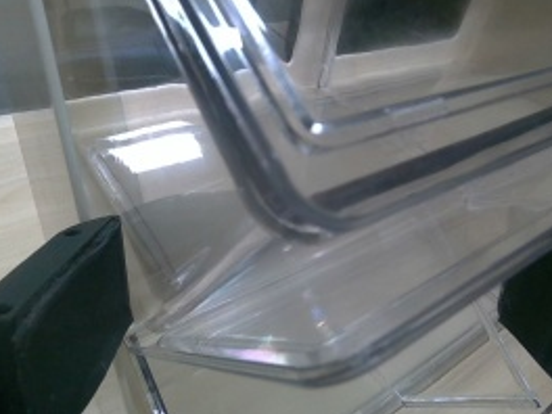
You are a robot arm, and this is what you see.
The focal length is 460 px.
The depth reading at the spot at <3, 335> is 63 millimeters.
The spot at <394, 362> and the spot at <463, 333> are 55 millimeters apart.
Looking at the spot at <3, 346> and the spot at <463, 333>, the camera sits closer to the spot at <3, 346>.
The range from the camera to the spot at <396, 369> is 262 millimeters.
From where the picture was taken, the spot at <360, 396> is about 246 millimeters away.
